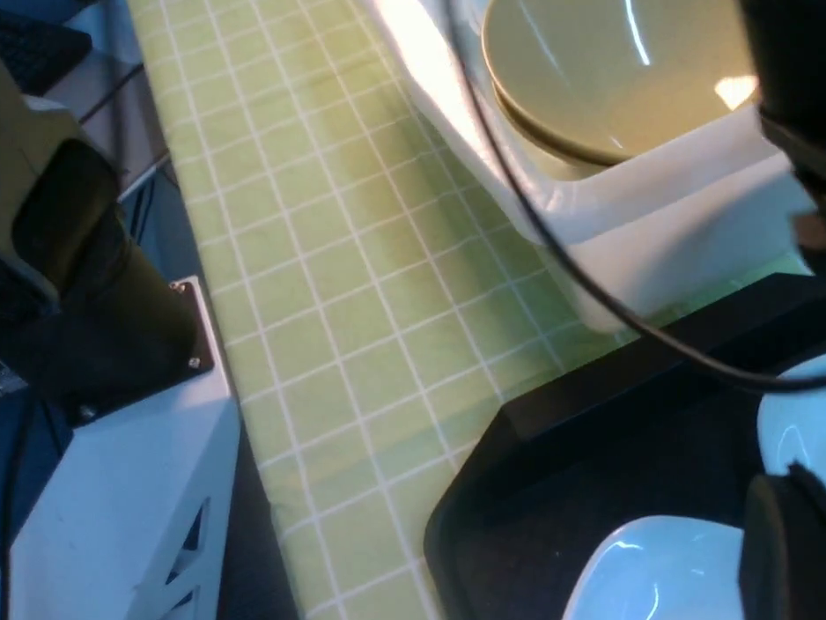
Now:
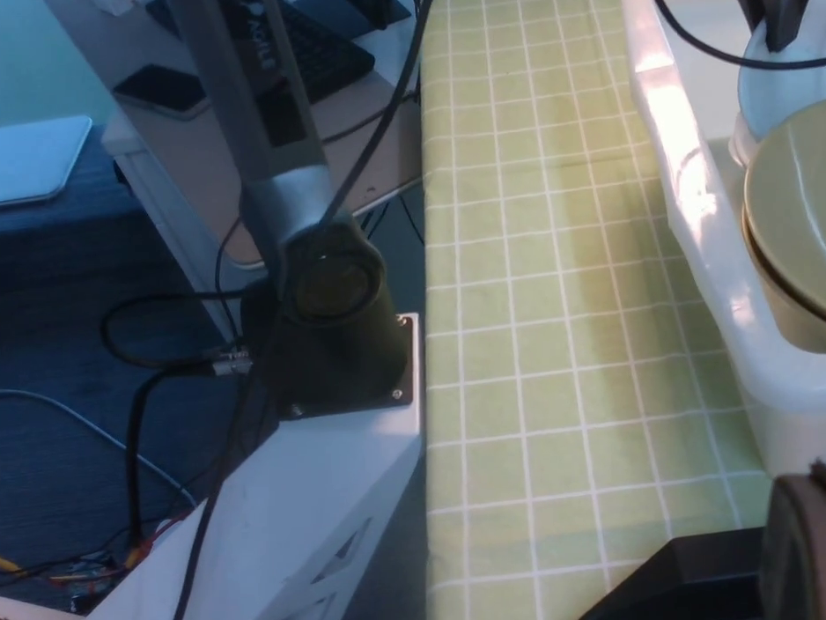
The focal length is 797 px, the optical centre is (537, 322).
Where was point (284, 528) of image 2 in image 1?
[115, 535]
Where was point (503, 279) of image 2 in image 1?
[278, 215]
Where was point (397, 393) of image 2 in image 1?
[194, 361]
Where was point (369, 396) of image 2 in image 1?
[165, 374]
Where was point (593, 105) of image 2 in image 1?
[328, 18]
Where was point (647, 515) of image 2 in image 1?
[479, 395]
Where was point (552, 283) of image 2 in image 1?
[330, 204]
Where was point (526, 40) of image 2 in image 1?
out of view
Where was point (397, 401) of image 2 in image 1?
[197, 369]
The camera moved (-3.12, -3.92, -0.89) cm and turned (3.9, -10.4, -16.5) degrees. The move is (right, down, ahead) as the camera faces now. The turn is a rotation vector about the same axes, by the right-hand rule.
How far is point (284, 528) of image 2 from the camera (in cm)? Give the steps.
In image 1: (115, 535)
Lens distortion: small
With the camera's turn undone = (115, 535) rotated by (-3.9, 10.4, 16.5) degrees = (233, 473)
Shift in y = 473 - 528 = -55 px
Pixels from centre = 473 - 322 = 151 px
Depth = (focal length × move down - pixels from centre × move ahead) / shift = (797 × (-3.92) - 151 × (-0.89)) / (-55) = (-3124.24 - (-134.39)) / (-55) = -2989.85 / (-55) = 54.4 cm
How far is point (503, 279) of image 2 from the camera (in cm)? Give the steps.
In image 1: (278, 215)
Lens distortion: small
With the camera's turn undone = (278, 215) rotated by (-3.9, 10.4, 16.5) degrees = (461, 226)
Shift in y = 226 - 279 = -53 px
Pixels from centre = 226 - 322 = -96 px
Depth = (focal length × move down - pixels from centre × move ahead) / shift = (797 × (-3.92) - (-96) × (-0.89)) / (-53) = (-3124.24 - 85.44) / (-53) = -3209.68 / (-53) = 60.6 cm
